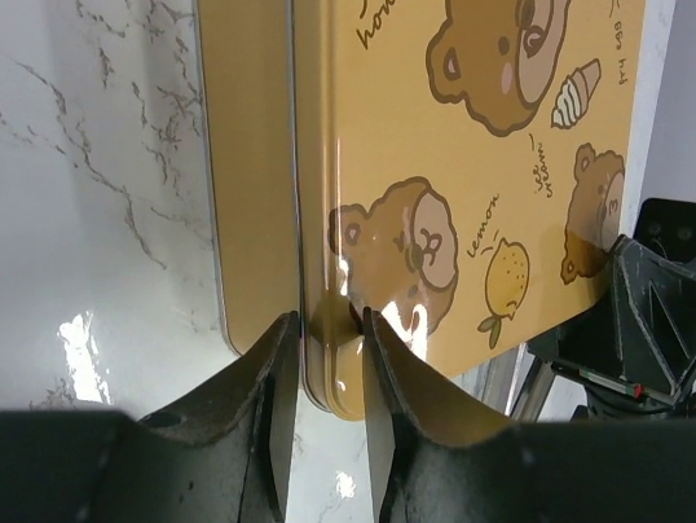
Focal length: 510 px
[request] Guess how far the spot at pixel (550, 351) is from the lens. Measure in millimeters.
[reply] 283
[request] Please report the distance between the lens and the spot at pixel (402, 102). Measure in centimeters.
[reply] 14.3
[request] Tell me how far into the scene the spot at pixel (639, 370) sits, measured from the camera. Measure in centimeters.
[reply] 24.6
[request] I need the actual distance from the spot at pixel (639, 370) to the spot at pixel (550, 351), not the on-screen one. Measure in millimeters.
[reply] 47
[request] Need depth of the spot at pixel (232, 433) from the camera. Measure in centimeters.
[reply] 6.3
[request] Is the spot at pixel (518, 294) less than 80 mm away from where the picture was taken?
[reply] nope
